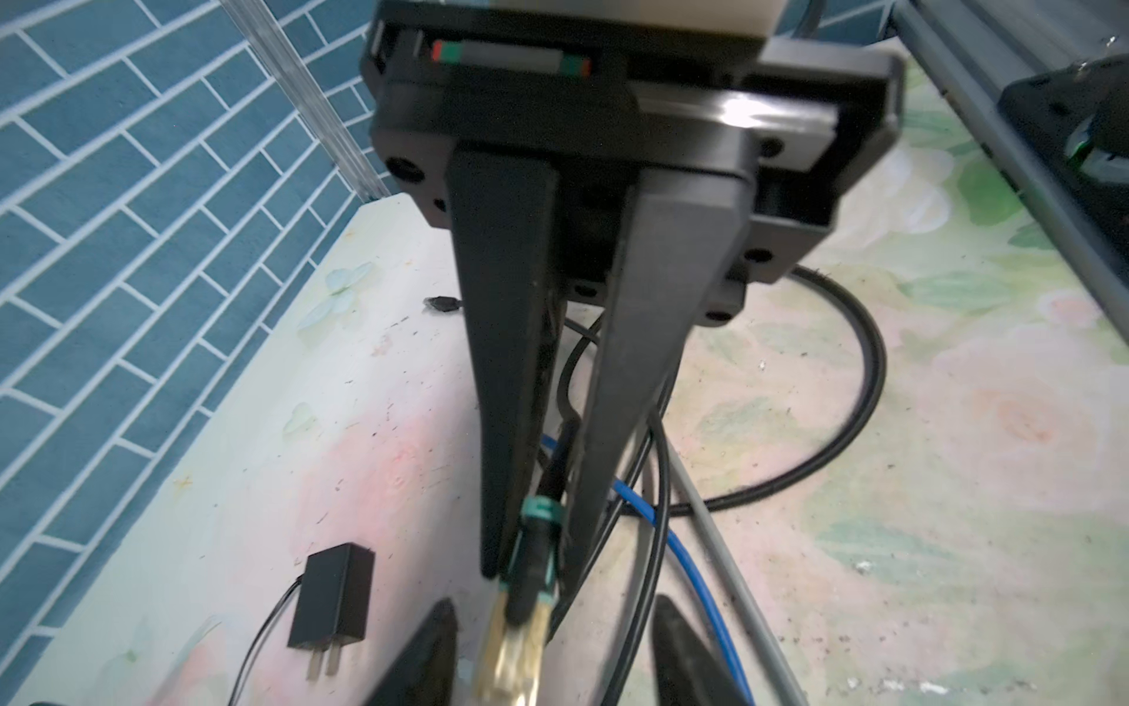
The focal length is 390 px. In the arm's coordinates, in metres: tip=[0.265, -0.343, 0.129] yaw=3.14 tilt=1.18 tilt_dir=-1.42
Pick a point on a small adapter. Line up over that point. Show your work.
Small adapter: at (331, 613)
Spot straight below the gripper: (545, 615)
Error right in the image ≈ -0.166 m
Error up in the image ≈ 0.031 m
Image right, in the arm's axes = (cos(yaw), sin(yaw)) = (cos(3.14), sin(3.14)) = (-1.000, 0.002)
Image up, in the arm's axes = (-sin(yaw), cos(yaw)) = (-0.002, -1.000)
Move = error right × image right + error up × image up = -0.166 × (-1.000, 0.002) + 0.031 × (-0.002, -1.000) = (0.166, -0.031) m
New position = tip + move = (0.265, -0.343) + (0.166, -0.031) = (0.431, -0.374) m
Distance to move = √(0.166² + (-0.031)²) = 0.169 m
Lined up before moving (within 0.02 m)? 0.169 ≥ 0.02, so no
